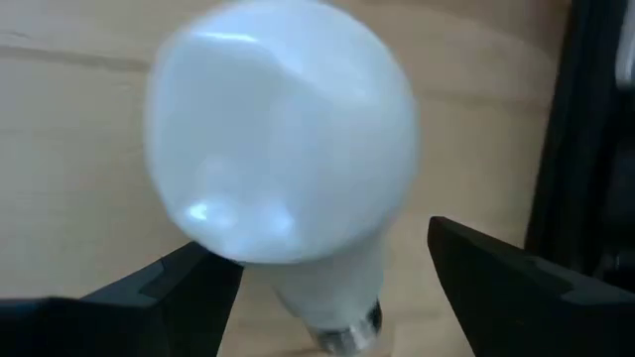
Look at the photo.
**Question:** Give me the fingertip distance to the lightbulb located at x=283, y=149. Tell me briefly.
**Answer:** Close to 5.1 centimeters.

